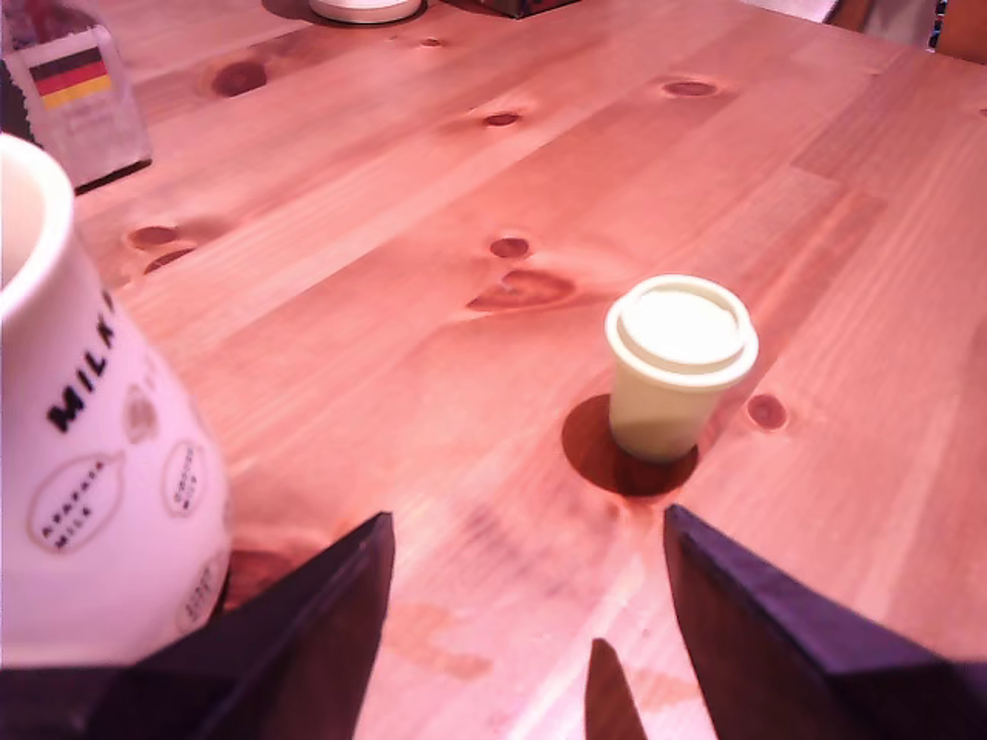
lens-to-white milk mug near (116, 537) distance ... 0.114 meters.
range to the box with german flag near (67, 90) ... 0.254 meters.
